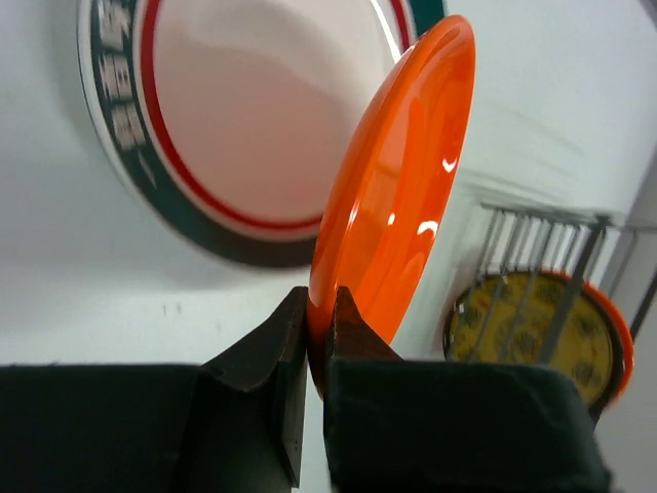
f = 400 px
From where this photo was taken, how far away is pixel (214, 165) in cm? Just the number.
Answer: 20.5
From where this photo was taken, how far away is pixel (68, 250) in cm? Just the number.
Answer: 18.3
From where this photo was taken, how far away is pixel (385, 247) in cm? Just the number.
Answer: 20.2
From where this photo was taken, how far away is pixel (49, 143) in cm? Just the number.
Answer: 16.6
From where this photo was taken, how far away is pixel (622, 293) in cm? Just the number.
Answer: 71.5
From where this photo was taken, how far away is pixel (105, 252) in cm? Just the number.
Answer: 19.3
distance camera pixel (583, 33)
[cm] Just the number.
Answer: 38.3
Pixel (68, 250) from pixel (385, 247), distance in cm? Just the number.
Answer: 15.0
